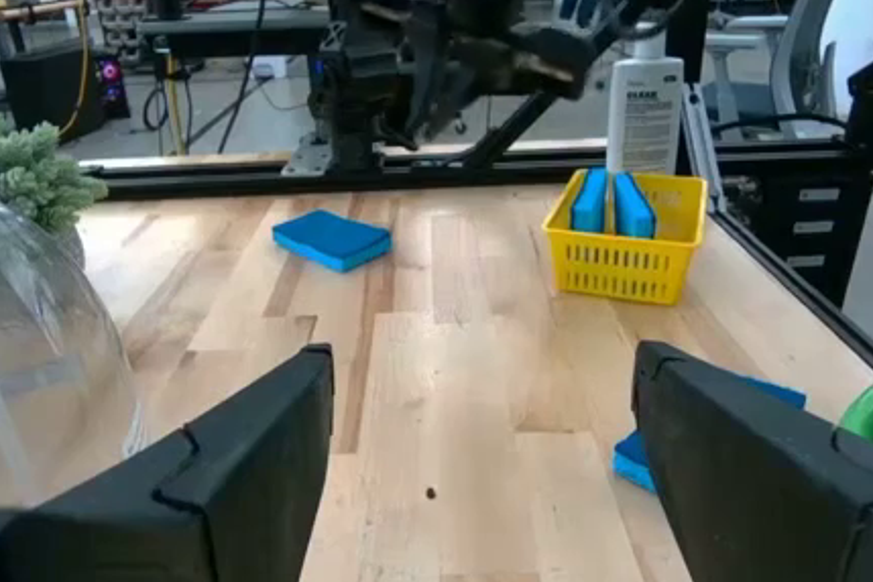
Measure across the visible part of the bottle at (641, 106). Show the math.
True size ~ 6.9 cm
Edges: (608, 105), (680, 108)
Apparent size = sqrt((680 - 608)**2 + (108 - 105)**2) = 72 px
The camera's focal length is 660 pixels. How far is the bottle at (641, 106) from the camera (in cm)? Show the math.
Distance = focal length * true size / apparent size = 660 * 6.9 / 72 = 63.2 cm
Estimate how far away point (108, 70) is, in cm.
497.8
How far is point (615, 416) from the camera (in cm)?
38.3
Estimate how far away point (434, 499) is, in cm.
33.2
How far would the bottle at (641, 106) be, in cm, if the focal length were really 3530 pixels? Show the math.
Distance = focal length * true size / apparent size = 3530 * 6.9 / 72 = 338.3 cm
